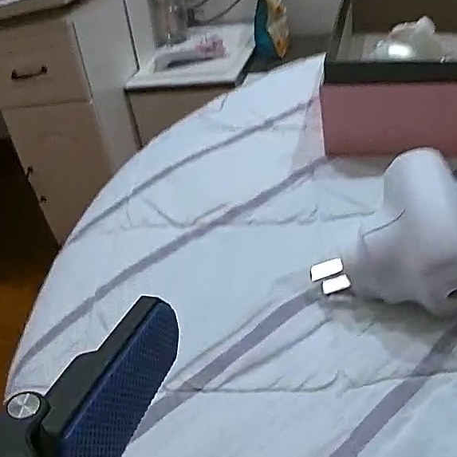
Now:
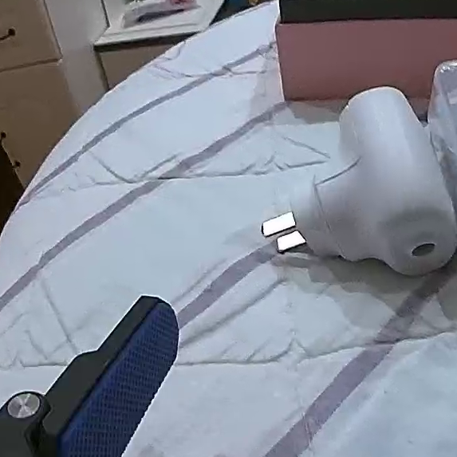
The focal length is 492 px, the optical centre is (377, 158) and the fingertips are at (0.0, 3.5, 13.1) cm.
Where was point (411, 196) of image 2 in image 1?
[447, 246]
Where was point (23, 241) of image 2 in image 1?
[76, 275]
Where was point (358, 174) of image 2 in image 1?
[401, 226]
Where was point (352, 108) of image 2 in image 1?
[395, 166]
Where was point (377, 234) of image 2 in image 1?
[416, 280]
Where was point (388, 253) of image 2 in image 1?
[426, 296]
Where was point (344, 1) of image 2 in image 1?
[385, 66]
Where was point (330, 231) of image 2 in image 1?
[374, 277]
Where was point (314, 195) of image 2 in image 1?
[361, 244]
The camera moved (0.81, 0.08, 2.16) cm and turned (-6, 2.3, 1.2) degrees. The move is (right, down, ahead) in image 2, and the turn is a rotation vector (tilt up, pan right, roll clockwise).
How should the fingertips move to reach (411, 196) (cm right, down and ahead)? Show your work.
Same point in image 1: (447, 246)
Lens distortion: too large to triangulate
Depth: about 15.2 cm
Right of the camera = (x - centre x) * depth / focal length = (411 - 377) * 15.2 / 492 = 1.1 cm
Down from the camera = (y - centre y) * depth / focal length = (196 - 158) * 15.2 / 492 = 1.2 cm
Offset = (right, down, depth) - fingertips = (1.1, 1.2, 15.2) - (0.0, 3.5, 13.1) = (1.1, -2.3, 2.1) cm
Would the fingertips close on that exact spot? no
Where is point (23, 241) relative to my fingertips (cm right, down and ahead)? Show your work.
Same point in image 1: (76, 275)
Lens distortion: too large to triangulate
Depth: about 17.8 cm
Right of the camera: about -16.0 cm
Down from the camera: about 3.7 cm
Offset = (right, down, depth) - fingertips = (-16.0, 3.7, 17.8) - (0.0, 3.5, 13.1) = (-16.0, 0.2, 4.7) cm
Would the fingertips close on that exact spot? no
